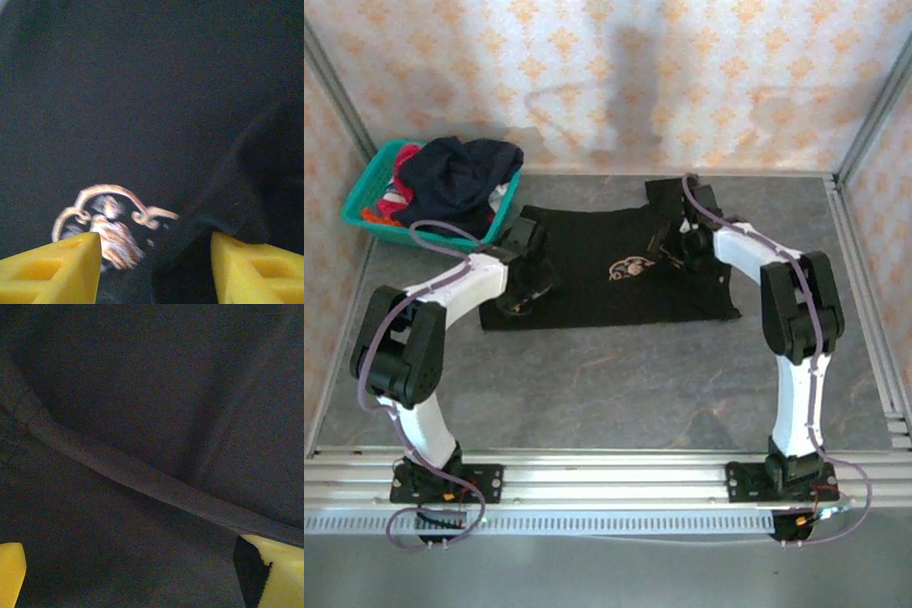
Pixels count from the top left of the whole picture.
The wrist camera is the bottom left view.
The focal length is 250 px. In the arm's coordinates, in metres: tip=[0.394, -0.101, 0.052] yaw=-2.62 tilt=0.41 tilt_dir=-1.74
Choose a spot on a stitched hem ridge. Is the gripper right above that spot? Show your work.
Stitched hem ridge: at (135, 478)
Spot straight below the gripper: (110, 513)
Error right in the picture ≈ 0.014 m
Error up in the picture ≈ 0.018 m
Picture right, in the arm's axes = (cos(yaw), sin(yaw)) = (cos(-2.62), sin(-2.62)) = (-0.867, -0.498)
Picture up, in the arm's axes = (-sin(yaw), cos(yaw)) = (0.498, -0.867)
Move = error right × picture right + error up × picture up = 0.014 × (-0.867, -0.498) + 0.018 × (0.498, -0.867) = (-0.003, -0.023) m
Goal = tip + move = (0.394, -0.101) + (-0.003, -0.023) = (0.391, -0.124) m
Distance to move = √((-0.003)² + (-0.023)²) = 0.023 m
Lined up (within 0.02 m)? 0.023 ≥ 0.02, so no
